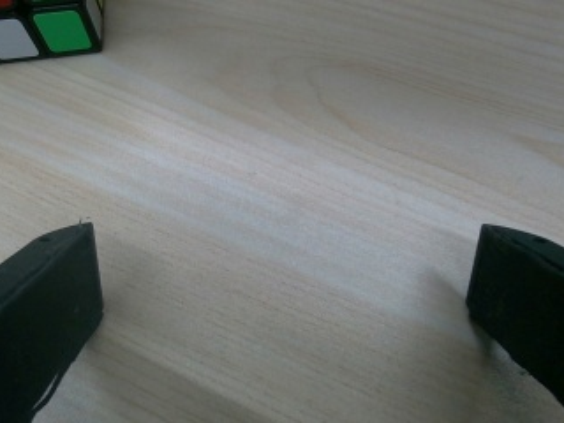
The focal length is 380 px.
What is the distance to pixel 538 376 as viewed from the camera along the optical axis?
7.3cm

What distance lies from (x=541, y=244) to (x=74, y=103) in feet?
0.438

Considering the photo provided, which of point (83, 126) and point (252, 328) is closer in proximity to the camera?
point (252, 328)

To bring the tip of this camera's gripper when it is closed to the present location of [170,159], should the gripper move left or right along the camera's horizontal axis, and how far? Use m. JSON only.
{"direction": "left", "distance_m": 0.034}

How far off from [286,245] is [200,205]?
27 mm

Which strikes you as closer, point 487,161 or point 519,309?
point 519,309

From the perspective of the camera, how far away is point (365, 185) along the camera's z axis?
0.116 meters

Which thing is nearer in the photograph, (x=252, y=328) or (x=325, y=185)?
(x=252, y=328)

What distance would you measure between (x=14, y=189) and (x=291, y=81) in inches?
3.71

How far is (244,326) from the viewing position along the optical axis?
95 mm

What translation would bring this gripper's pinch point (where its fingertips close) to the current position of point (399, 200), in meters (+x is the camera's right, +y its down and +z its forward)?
(0.035, -0.010, 0.002)

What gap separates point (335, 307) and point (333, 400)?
0.022m

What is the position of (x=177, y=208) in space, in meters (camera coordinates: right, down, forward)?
(-0.030, -0.001, 0.108)

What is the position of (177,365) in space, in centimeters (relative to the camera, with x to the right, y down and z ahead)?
(-2.5, 3.7, 8.9)

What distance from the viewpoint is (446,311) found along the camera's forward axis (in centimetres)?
10.1

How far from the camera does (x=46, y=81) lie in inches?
4.94

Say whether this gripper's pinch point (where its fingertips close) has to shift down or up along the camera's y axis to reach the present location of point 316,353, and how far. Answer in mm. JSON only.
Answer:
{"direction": "down", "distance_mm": 28}

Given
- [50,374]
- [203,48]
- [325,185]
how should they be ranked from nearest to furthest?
[50,374]
[325,185]
[203,48]

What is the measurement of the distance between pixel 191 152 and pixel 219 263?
0.122ft

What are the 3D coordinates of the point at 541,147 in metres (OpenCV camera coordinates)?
(0.082, -0.020, 0.128)

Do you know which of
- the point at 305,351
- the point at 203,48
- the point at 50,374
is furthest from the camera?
the point at 203,48

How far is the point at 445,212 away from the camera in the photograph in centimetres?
11.4

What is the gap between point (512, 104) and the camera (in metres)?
0.135

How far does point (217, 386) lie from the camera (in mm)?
88

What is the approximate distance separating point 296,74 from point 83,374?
11.2 centimetres

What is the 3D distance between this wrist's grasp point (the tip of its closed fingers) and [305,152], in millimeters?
27

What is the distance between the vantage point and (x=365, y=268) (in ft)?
0.343
